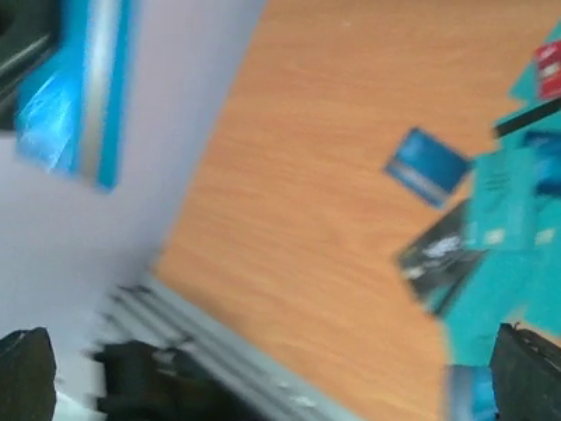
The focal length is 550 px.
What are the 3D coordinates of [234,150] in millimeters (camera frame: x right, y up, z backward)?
(-62, 82, -738)

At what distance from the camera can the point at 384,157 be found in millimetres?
547

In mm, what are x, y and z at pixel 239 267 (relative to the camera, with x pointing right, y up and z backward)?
(-48, -66, -651)

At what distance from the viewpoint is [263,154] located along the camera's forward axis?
0.69 metres

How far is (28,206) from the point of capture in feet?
2.43

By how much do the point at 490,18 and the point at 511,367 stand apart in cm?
49.2

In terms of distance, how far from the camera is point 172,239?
773 mm

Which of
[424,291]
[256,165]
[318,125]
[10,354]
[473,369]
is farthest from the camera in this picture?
[256,165]

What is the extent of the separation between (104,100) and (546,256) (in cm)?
36.7

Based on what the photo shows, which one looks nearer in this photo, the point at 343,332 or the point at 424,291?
the point at 424,291

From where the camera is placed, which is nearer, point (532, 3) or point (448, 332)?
point (448, 332)

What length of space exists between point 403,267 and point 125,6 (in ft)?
1.33

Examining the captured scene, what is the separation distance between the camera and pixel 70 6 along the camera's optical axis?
13.8cm

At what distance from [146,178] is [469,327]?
1.819ft

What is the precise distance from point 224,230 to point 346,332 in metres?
0.24

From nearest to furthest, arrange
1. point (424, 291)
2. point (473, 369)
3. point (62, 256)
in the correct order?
1. point (473, 369)
2. point (424, 291)
3. point (62, 256)

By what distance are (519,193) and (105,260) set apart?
1.990ft

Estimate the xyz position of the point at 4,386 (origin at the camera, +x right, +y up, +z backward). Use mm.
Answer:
(-39, -25, -78)

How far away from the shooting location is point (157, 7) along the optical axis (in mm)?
788

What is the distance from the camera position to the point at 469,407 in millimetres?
416

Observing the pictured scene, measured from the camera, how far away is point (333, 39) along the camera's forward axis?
66.2 cm

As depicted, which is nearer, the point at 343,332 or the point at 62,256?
the point at 343,332

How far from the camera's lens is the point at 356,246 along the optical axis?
0.54m
